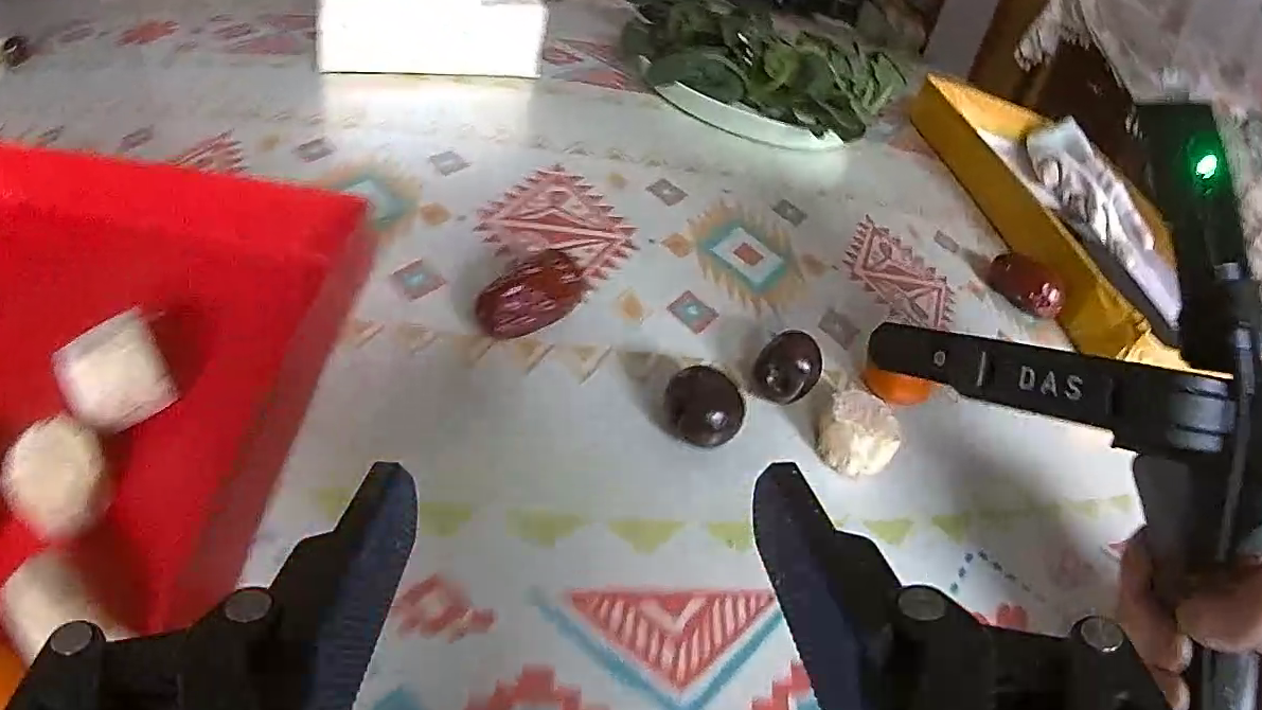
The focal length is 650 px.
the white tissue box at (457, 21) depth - 36.0 cm.
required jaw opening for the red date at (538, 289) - 2.5 cm.
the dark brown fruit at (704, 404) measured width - 2.7 cm.
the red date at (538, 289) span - 4.1 cm.
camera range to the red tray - 23.0 cm.
